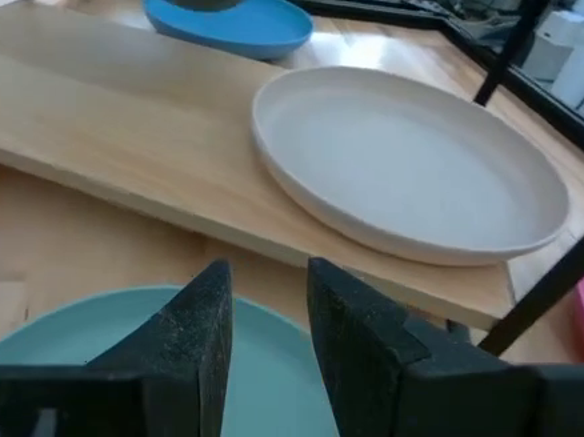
1. What left-right shift would put the TCP in line with the light blue plate @ [279, 405] in inches?
0.4 inches right.
2. Along the approach vector, what's the offset from the TCP to the light blue plate @ [279, 405] in inches?
2.1 inches.
